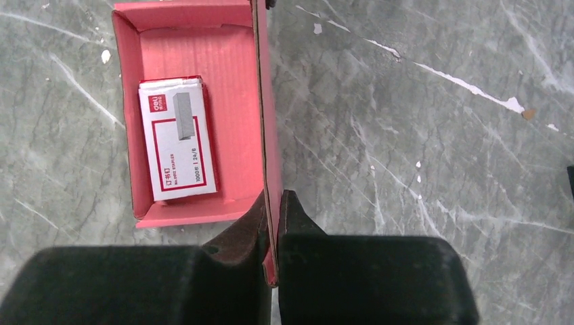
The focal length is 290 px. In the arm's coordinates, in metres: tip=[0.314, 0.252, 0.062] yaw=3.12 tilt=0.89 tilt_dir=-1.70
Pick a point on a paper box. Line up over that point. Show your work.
Paper box: at (194, 37)
Where the gripper would land: (273, 188)
Gap right in the image ≈ -0.053 m
Gap up in the image ≈ 0.101 m
Image right, in the arm's axes = (cos(yaw), sin(yaw)) = (cos(3.12), sin(3.12)) = (-1.000, 0.022)
Image up, in the arm's axes = (-sin(yaw), cos(yaw)) = (-0.022, -1.000)
Move = gap right × image right + gap up × image up = -0.053 × (-1.000, 0.022) + 0.101 × (-0.022, -1.000) = (0.051, -0.102) m
Target = tip + move = (0.314, 0.252) + (0.051, -0.102) = (0.365, 0.150) m
Length of the move = √(0.051² + (-0.102)²) = 0.114 m
Lined up already (within 0.02 m)? 0.114 ≥ 0.02, so no
